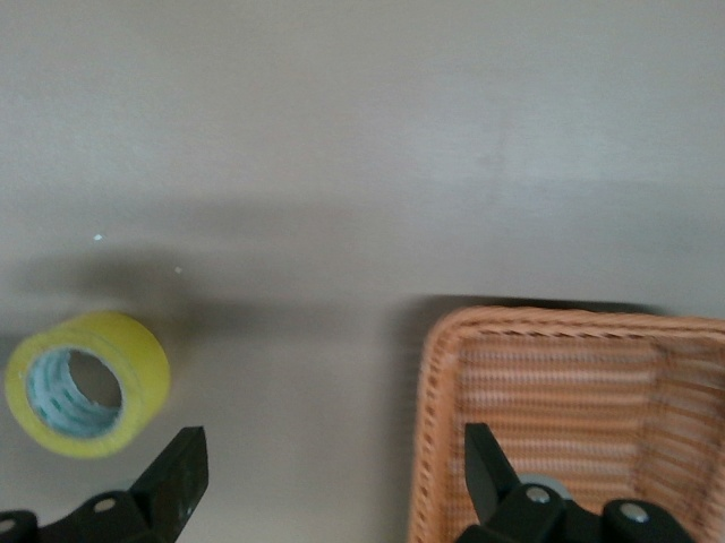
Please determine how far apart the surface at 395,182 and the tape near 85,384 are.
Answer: 12.2 inches
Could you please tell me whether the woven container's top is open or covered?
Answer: The top of the woven container is open.
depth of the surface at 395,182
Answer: 13.6 inches
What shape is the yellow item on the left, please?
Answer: A hollow cylinder, like a ring
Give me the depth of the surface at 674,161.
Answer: 13.4 inches
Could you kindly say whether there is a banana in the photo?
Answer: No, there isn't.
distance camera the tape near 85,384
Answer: 14.5 inches
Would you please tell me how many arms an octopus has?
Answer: Eight arms
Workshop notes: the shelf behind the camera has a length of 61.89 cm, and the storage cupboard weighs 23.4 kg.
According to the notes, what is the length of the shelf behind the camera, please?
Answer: 61.89 cm
